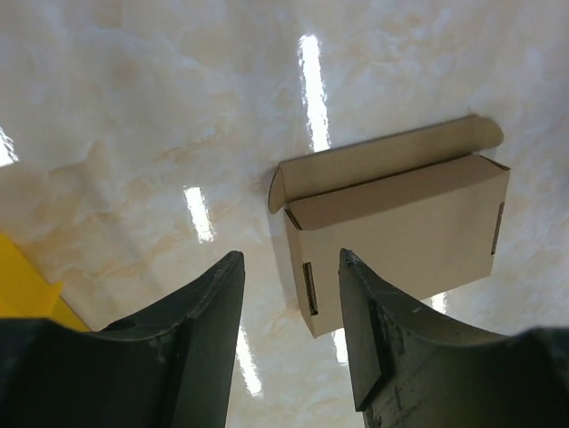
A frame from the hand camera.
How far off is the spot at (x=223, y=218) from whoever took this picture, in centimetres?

About 19.8 centimetres.

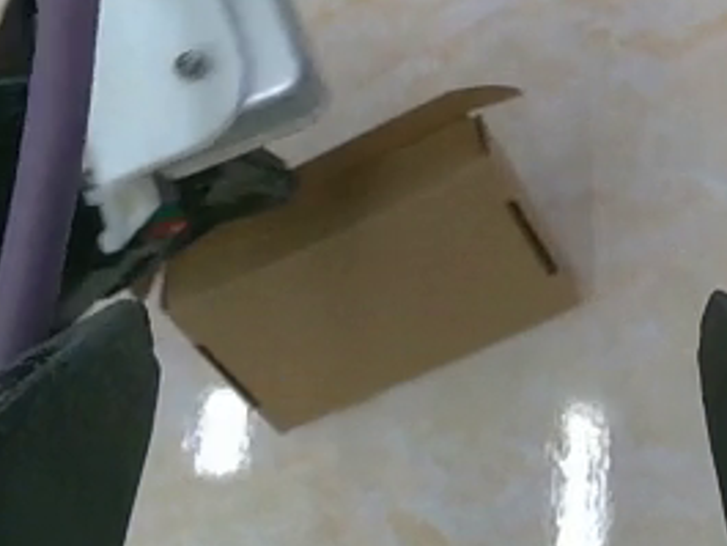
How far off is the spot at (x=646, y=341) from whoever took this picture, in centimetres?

About 40.4 centimetres.

